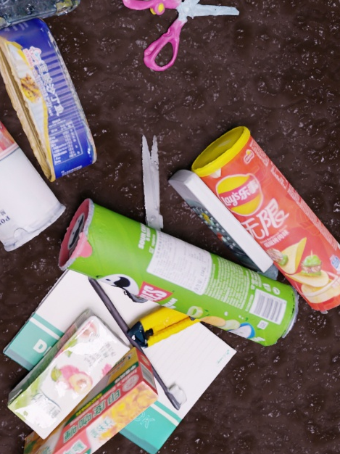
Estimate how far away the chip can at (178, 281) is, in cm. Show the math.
Edges: (66, 231), (292, 328)
Real size across the view ≈ 24.3 cm
Apparent size = sqrt((292 - 66)^2 + (328 - 231)^2) = 246 px
Focal length ≈ 670 px
Depth = focal length * real size / apparent size = 670 * 24.3 / 246 = 66.2 cm
